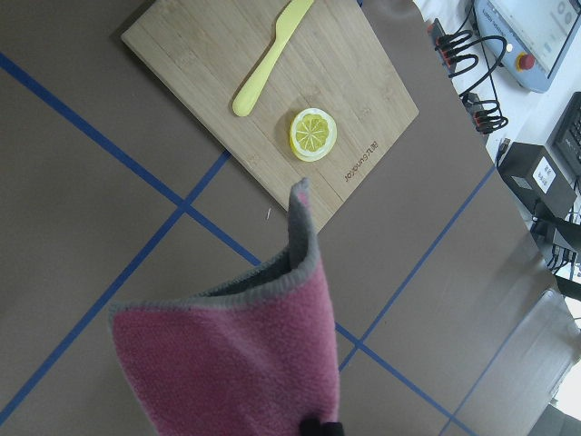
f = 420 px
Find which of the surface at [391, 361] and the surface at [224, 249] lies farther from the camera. The surface at [391, 361]
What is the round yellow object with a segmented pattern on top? It looks like a cut lemon or a lemon slice.
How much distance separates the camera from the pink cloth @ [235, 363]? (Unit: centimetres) 16.5 centimetres
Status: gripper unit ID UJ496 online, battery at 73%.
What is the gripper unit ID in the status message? The gripper unit ID is UJ496.
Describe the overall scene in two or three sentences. A pink cloth with a grey edge is held up close to the camera above a grey-brown surface marked with crossing dark blue lines. Beyond it lies a cutting board with a yellow knife and a lemon slice on it. Cables and some electronic equipment, including a device with a red button, are visible to the right.
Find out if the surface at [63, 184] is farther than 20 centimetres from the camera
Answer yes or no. Yes
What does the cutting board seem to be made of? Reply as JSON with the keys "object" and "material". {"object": "cutting board", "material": "wood or bamboo"}
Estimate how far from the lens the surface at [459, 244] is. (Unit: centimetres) 77.0 centimetres
